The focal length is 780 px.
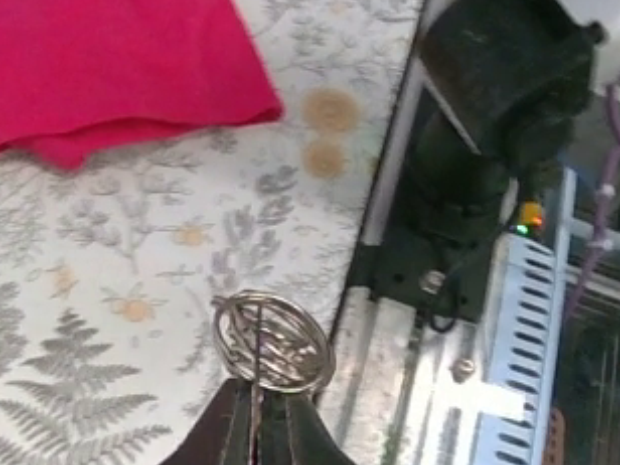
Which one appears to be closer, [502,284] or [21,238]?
[21,238]

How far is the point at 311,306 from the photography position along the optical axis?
45.7cm

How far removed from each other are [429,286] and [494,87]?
12.8 cm

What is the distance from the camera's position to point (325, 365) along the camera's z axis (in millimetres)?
144

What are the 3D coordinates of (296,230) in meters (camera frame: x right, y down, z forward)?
(-0.008, -0.001, 0.482)

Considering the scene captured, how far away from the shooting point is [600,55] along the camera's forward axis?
0.391 meters

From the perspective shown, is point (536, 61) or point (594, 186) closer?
point (536, 61)

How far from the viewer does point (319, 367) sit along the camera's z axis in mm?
144

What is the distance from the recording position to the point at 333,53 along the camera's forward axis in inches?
22.15

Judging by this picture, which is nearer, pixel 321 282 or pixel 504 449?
pixel 504 449

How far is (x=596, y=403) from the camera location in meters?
0.907

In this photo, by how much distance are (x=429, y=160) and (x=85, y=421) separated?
253mm

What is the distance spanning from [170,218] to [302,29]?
0.610 ft

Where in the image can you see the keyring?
(272, 343)

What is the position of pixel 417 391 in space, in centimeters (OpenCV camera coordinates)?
(6.1, 9.1, 44.3)

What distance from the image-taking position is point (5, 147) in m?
0.462

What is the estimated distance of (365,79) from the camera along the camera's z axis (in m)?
0.557

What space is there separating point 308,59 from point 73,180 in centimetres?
18.8
